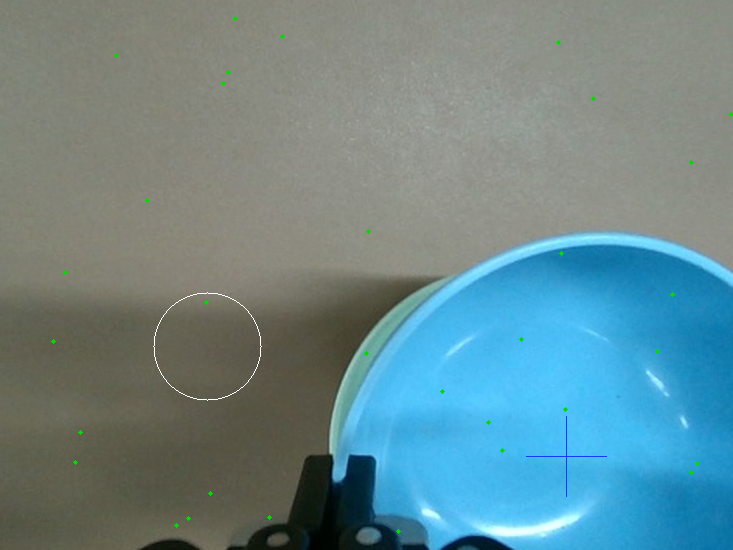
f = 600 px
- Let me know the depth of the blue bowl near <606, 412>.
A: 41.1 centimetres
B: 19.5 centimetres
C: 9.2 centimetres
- B
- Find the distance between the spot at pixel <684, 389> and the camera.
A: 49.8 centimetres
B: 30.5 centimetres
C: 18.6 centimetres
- C
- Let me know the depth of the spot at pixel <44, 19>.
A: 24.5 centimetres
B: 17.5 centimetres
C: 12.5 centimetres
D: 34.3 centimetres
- A
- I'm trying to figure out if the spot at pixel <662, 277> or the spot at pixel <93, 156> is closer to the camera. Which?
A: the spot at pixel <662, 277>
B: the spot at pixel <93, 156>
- A
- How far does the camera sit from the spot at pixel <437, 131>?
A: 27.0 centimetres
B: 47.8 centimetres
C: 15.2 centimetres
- A
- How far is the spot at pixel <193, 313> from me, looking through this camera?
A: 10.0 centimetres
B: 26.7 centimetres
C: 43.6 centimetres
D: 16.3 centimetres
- B
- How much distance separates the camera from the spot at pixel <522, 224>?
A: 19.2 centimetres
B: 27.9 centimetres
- B
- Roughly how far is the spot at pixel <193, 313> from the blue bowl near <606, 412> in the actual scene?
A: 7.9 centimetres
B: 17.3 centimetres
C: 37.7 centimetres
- B
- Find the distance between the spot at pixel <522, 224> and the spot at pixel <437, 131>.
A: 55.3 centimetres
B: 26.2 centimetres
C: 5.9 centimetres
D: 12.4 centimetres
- C
